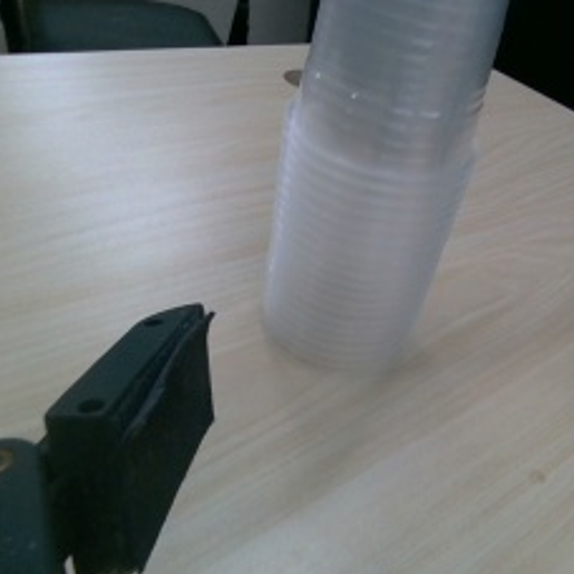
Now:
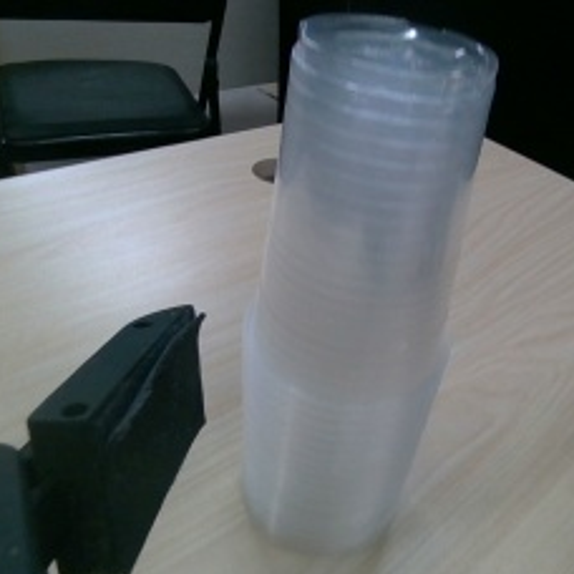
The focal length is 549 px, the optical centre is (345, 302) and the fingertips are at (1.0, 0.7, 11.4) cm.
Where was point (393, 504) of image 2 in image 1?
[405, 334]
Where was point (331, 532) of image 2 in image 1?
[345, 352]
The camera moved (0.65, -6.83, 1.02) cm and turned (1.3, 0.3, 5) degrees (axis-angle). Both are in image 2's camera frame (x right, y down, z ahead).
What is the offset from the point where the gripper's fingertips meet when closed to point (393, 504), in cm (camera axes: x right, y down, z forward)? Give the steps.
Match in image 1: (405, 334)
Lens distortion: small
Corrected for the turn = (405, 334) rotated by (-1.3, -0.3, -5) degrees = (405, 341)
Shift in y = 341 - 504 = -163 px
Pixels from centre = 341 - 302 = 39 px
Depth = (focal length * move down - pixels from centre * move ahead) / shift = (549 * (-6.83) - 39 * 1.02) / (-163) = (-3749.67 - 39.78) / (-163) = -3789.45 / (-163) = 23.2 cm
Right of the camera = (x - centre x) * depth / focal length = (393 - 345) * 23.2 / 549 = 2.0 cm
Down from the camera = (y - centre y) * depth / focal length = (504 - 302) * 23.2 / 549 = 8.5 cm
From the fingertips = (right, down, depth) - fingertips = (2.0, 8.5, 23.2) - (1.0, 0.7, 11.4) = (1.0, 7.8, 11.8) cm
If I closed now, would that point be between the fingertips? no
